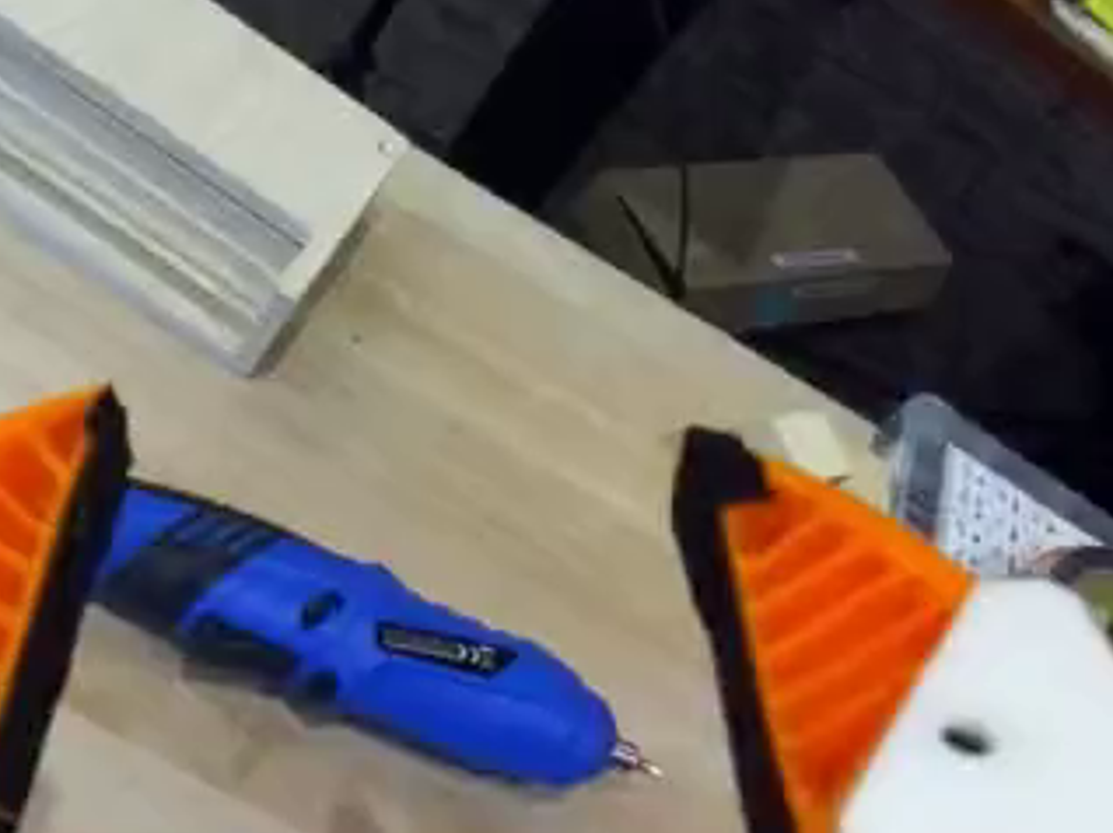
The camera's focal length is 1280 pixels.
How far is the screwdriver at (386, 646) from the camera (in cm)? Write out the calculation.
Actual size ≈ 4.6 cm
Edges: (356, 724), (408, 590)
Apparent size = sqrt((408 - 356)^2 + (724 - 590)^2) = 144 px
Depth = focal length * actual size / apparent size = 1280 * 4.6 / 144 = 40.9 cm
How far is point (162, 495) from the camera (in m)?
0.417
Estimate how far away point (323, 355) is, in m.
0.517
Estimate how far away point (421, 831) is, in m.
0.428
